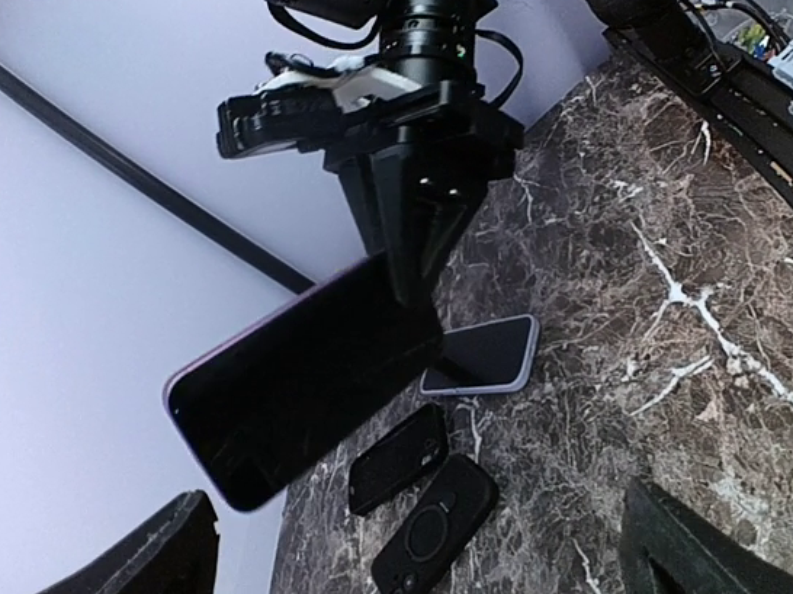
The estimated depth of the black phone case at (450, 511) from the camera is 38.5 centimetres.
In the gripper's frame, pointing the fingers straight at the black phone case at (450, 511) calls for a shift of 3.3 centimetres to the right and 26.6 centimetres down.
